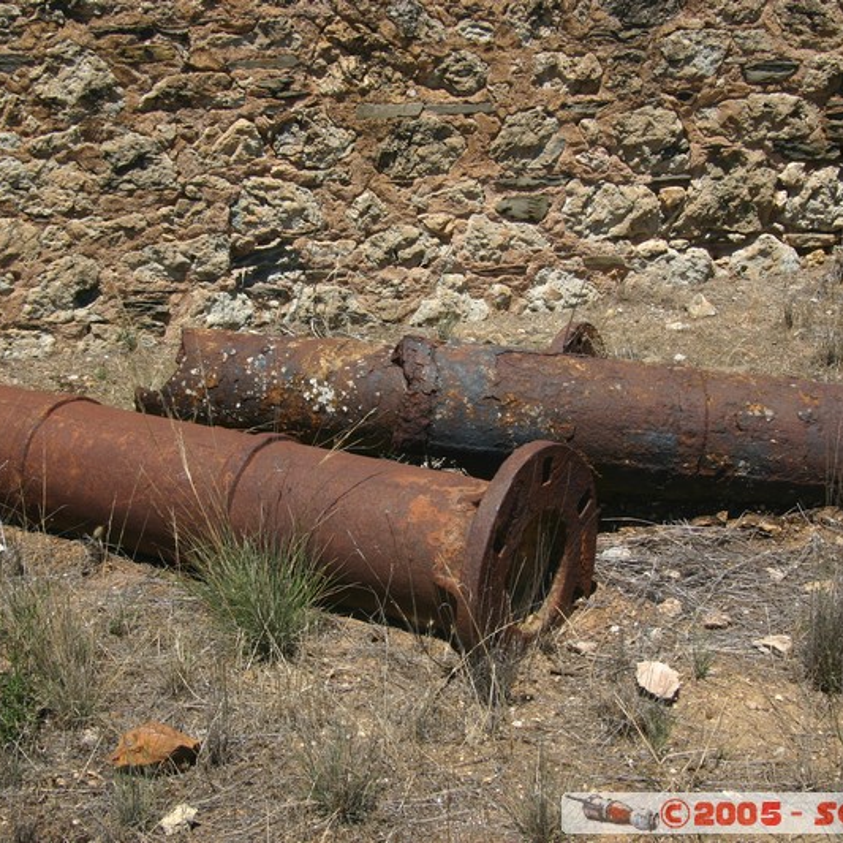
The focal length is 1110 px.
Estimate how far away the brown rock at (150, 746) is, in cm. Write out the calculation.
Edges: (110, 758), (201, 744)
Actual size ≈ 23.9 cm
Size in pixels = √((201 − 110)² + (758 − 744)²) = 92 px
Depth = focal length × actual size / size in pixels = 1110 × 23.9 / 92 = 288.4 cm
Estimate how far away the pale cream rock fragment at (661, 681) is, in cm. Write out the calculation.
Edges: (635, 681), (681, 681)
Actual size ≈ 12.9 cm
Size in pixels = 681 − 635 = 46 px
Depth = focal length × actual size / size in pixels = 1110 × 12.9 / 46 = 311.3 cm
